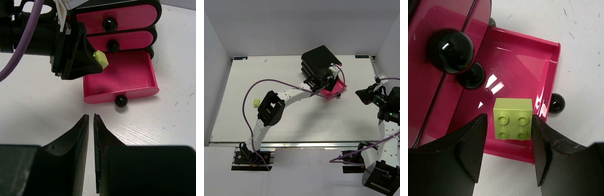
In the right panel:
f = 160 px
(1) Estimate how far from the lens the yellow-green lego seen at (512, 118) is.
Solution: 132 millimetres
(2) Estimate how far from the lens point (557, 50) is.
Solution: 230 millimetres
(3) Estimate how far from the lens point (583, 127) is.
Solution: 247 millimetres
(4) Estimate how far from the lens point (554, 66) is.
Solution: 237 millimetres
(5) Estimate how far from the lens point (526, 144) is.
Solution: 240 millimetres
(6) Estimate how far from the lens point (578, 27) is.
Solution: 271 millimetres
